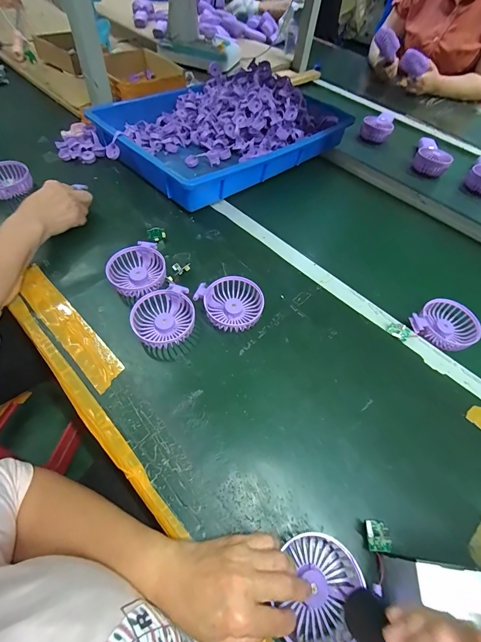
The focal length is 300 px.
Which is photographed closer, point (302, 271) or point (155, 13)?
point (302, 271)

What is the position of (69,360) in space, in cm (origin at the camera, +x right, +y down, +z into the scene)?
(-23.9, 5.5, 42.6)

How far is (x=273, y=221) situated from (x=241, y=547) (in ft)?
2.455

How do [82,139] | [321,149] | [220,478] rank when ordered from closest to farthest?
[220,478] → [82,139] → [321,149]

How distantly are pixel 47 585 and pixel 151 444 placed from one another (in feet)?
0.516

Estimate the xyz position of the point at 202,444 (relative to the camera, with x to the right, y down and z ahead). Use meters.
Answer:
(-0.047, 0.152, 0.376)

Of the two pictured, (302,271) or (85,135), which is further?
(85,135)

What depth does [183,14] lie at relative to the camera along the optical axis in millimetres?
960

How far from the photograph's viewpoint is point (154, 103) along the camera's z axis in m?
0.743

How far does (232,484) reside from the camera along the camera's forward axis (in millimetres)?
354

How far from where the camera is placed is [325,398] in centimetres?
41.7

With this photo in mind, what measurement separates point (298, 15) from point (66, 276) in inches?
46.33

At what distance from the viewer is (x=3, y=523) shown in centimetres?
27.3

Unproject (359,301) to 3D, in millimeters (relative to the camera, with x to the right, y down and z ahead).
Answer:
(202, -34, 518)

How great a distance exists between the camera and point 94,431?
1.240 feet

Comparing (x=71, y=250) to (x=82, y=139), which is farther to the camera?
(x=82, y=139)

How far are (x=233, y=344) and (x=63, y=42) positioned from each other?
1112 mm

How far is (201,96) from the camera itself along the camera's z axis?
29.15 inches

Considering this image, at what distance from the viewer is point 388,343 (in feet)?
1.530

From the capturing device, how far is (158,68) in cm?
83.6

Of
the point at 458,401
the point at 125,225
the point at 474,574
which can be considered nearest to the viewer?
the point at 474,574

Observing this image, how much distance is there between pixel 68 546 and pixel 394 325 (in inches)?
19.33

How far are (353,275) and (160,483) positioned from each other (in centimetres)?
70.7
